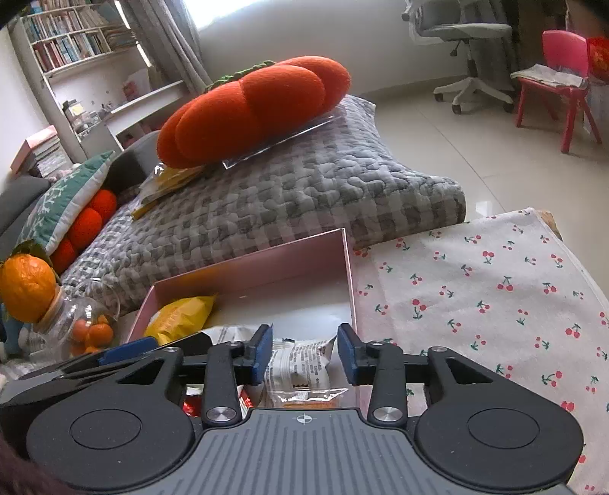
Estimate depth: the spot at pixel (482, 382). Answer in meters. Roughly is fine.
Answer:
I'd say 0.07 meters.
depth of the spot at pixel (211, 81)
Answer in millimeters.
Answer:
That's 1599 millimeters.
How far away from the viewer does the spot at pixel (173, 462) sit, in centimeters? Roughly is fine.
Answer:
That's 4 centimeters.
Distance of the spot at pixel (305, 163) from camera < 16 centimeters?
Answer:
No
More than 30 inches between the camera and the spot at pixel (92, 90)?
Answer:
Yes
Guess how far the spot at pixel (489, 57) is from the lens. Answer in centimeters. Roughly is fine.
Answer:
111 centimeters, roughly.
